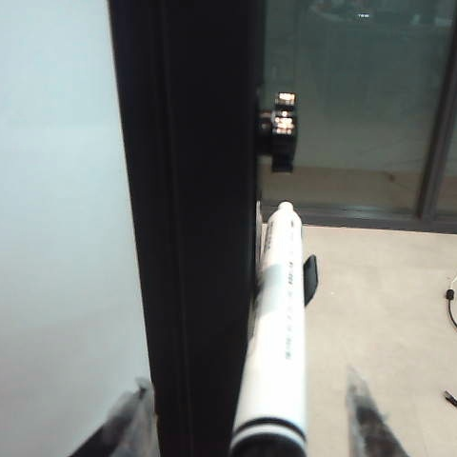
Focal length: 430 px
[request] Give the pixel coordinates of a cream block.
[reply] cream block not visible
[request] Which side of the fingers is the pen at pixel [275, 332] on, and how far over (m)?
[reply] 0.005 meters right
